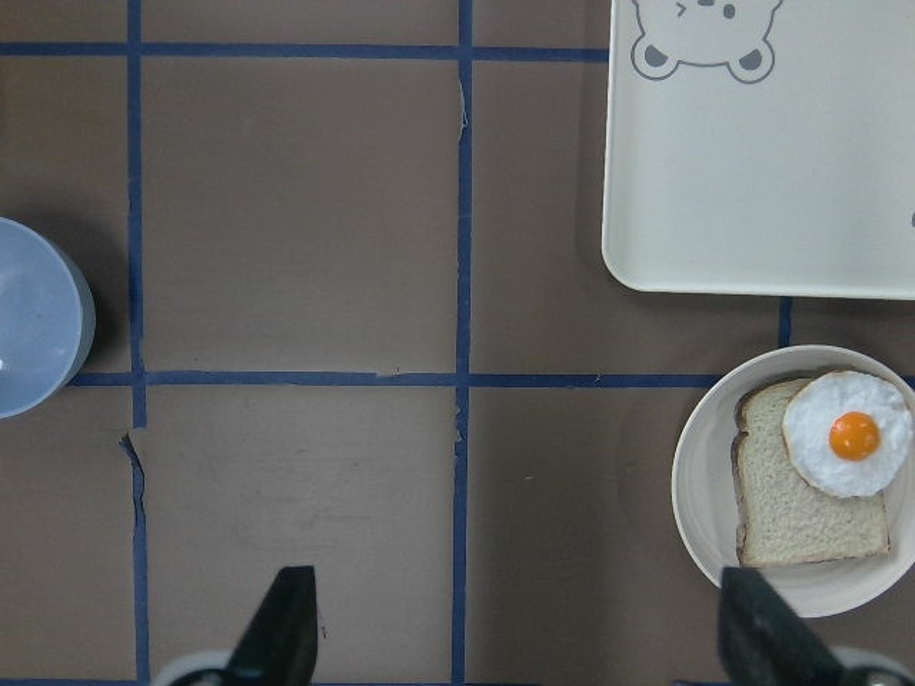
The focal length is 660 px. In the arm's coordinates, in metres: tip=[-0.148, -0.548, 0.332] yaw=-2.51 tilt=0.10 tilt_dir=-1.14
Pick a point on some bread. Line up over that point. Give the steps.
Bread: at (792, 525)
Going straight down, the gripper lands at: (472, 417)
Offset right in the picture: about 0.231 m
Offset up in the picture: about -0.081 m
Picture right, in the arm's axes = (cos(yaw), sin(yaw)) = (cos(-2.51), sin(-2.51)) = (-0.807, -0.590)
Picture up, in the arm's axes = (-sin(yaw), cos(yaw)) = (0.590, -0.807)
Move = offset right * picture right + offset up * picture up = 0.231 * (-0.807, -0.590) + (-0.081) * (0.590, -0.807) = (-0.234, -0.071) m
Target = tip + move = (-0.148, -0.548) + (-0.234, -0.071) = (-0.382, -0.619) m
Distance to move = sqrt((-0.234)^2 + (-0.071)^2) = 0.245 m
Lined up to begin with (within 0.02 m)? 0.245 >= 0.02, so no
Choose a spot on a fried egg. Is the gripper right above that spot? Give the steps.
Fried egg: at (847, 425)
Going straight down, the gripper lands at: (472, 417)
Offset right in the picture: about 0.264 m
Offset up in the picture: about -0.007 m
Picture right, in the arm's axes = (cos(yaw), sin(yaw)) = (cos(-2.51), sin(-2.51)) = (-0.807, -0.590)
Picture up, in the arm's axes = (-sin(yaw), cos(yaw)) = (0.590, -0.807)
Move = offset right * picture right + offset up * picture up = 0.264 * (-0.807, -0.590) + (-0.007) * (0.590, -0.807) = (-0.217, -0.150) m
Target = tip + move = (-0.148, -0.548) + (-0.217, -0.150) = (-0.365, -0.698) m
Distance to move = sqrt((-0.217)^2 + (-0.150)^2) = 0.264 m
Lined up (within 0.02 m)? 0.264 >= 0.02, so no
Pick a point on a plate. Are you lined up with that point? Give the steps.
Plate: at (821, 589)
Going straight down, the gripper lands at: (472, 417)
Offset right in the picture: about 0.256 m
Offset up in the picture: about -0.131 m
Picture right, in the arm's axes = (cos(yaw), sin(yaw)) = (cos(-2.51), sin(-2.51)) = (-0.807, -0.590)
Picture up, in the arm's axes = (-sin(yaw), cos(yaw)) = (0.590, -0.807)
Move = offset right * picture right + offset up * picture up = 0.256 * (-0.807, -0.590) + (-0.131) * (0.590, -0.807) = (-0.284, -0.045) m
Target = tip + move = (-0.148, -0.548) + (-0.284, -0.045) = (-0.432, -0.593) m
Distance to move = sqrt((-0.284)^2 + (-0.045)^2) = 0.288 m
Lined up (within 0.02 m)? 0.288 >= 0.02, so no
